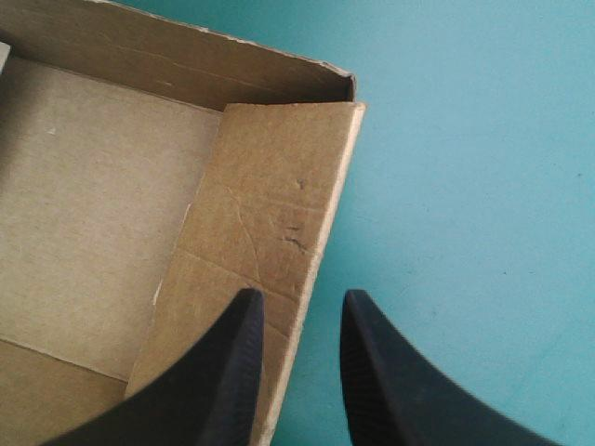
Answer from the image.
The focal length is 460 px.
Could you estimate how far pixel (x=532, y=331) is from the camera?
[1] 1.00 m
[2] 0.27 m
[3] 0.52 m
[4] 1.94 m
[2]
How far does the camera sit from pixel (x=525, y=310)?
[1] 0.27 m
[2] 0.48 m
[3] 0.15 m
[1]
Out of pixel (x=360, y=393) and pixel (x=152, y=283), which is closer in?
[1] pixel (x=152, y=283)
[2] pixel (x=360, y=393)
[2]
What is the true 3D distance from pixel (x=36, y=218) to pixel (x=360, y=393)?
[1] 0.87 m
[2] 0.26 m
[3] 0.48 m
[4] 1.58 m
[2]
